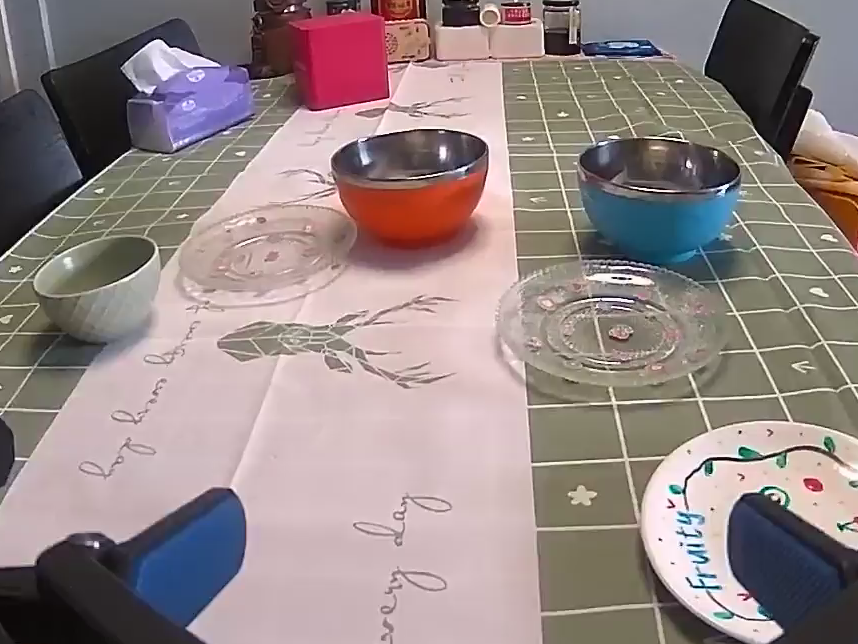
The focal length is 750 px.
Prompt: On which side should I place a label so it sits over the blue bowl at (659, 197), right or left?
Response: right

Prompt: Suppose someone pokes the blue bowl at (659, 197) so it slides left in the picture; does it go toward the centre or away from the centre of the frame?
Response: toward the centre

